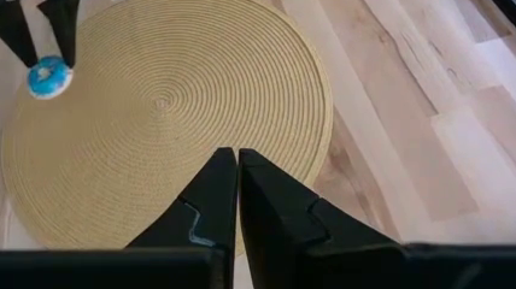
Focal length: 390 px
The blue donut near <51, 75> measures 4 cm across.
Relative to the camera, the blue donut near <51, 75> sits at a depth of 38 cm.
